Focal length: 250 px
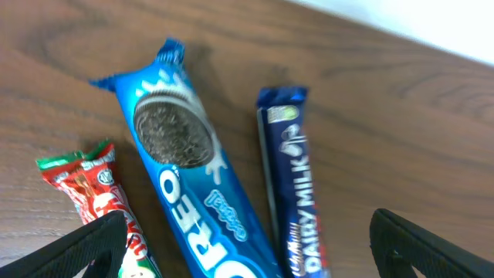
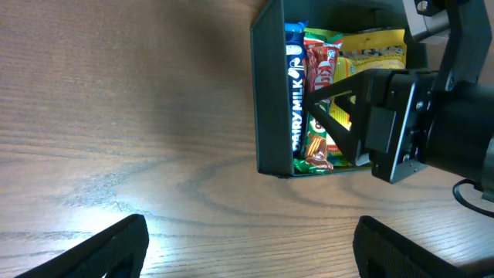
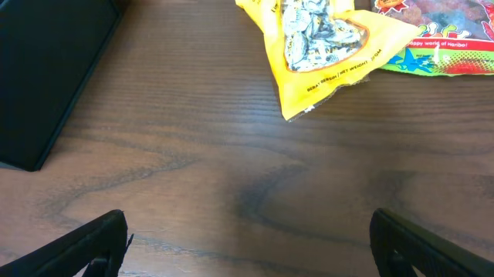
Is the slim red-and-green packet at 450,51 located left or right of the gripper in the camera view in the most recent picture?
right
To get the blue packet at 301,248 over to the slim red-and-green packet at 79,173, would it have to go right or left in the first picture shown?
left
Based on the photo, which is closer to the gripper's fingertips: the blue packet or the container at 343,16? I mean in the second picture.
the blue packet
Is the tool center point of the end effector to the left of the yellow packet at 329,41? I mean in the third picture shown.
yes
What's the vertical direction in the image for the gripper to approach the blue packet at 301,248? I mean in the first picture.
down
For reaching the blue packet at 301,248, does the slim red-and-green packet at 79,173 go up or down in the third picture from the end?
down
